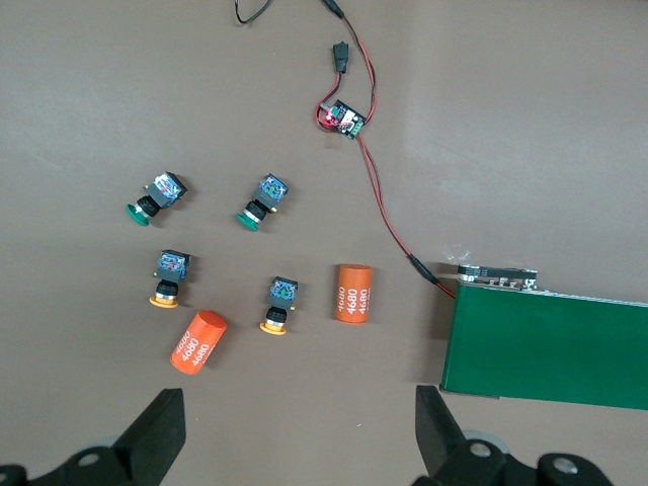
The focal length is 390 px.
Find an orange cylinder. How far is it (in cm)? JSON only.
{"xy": [208, 326], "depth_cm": 54.1}
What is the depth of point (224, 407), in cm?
60.2
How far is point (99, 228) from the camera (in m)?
0.563
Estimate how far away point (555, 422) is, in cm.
61.9
